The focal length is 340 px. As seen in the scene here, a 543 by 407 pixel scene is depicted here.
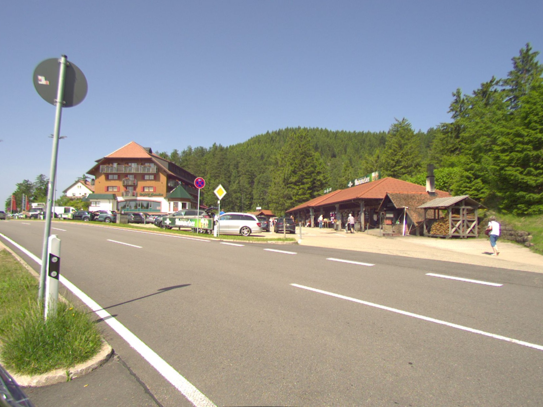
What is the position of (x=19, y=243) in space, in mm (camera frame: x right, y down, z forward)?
(-11118, 1689, 14685)

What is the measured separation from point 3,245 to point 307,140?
66537 mm

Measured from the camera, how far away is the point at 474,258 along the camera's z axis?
13.2 metres

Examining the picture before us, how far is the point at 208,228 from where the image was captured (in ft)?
59.9

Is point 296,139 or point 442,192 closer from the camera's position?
point 442,192

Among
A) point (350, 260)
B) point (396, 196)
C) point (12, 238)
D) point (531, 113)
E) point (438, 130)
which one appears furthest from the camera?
point (438, 130)

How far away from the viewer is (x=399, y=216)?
30554 millimetres

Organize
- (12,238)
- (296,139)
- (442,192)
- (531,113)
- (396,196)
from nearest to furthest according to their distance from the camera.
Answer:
(12,238)
(531,113)
(396,196)
(442,192)
(296,139)

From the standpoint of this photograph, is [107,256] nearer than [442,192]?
Yes

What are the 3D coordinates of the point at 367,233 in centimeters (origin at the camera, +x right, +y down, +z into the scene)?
(886, 273, 3158)

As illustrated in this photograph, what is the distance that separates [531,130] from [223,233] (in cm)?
1964

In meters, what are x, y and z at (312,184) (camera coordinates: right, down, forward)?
(9.25, -4.16, 77.15)

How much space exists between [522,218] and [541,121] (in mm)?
6013

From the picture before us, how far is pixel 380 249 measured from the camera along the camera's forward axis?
15466 mm

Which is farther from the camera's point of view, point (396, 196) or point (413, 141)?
point (413, 141)

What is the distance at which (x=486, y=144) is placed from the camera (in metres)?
27.0

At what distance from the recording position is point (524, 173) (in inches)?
827

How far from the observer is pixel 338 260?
1005 centimetres

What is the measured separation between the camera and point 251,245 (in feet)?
48.2

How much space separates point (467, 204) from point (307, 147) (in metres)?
52.4

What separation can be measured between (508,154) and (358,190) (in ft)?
62.8

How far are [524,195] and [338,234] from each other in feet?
47.3

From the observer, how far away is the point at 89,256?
1058 centimetres
